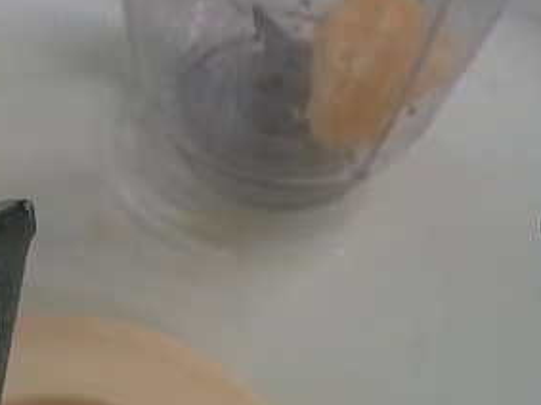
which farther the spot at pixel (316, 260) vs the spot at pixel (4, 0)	the spot at pixel (4, 0)
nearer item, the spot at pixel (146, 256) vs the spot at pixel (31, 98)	the spot at pixel (146, 256)
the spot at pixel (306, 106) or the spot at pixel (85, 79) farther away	the spot at pixel (85, 79)
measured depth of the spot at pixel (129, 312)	222 mm
